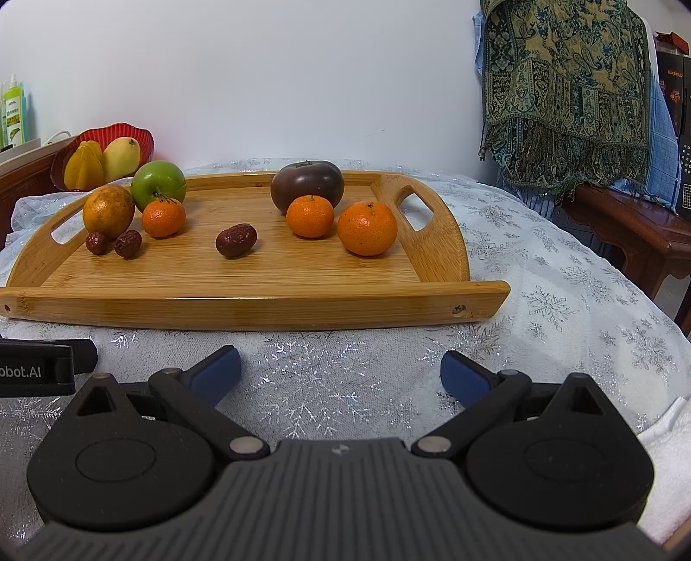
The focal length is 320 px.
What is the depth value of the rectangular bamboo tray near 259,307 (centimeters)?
Approximately 15.9 centimeters.
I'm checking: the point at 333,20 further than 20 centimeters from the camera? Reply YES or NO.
YES.
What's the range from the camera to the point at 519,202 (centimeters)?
Approximately 50.1 centimeters.
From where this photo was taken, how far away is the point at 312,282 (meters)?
Approximately 0.203 meters.
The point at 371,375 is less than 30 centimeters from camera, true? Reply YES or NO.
YES.
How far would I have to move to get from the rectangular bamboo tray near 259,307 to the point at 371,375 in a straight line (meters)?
Approximately 0.066 meters.
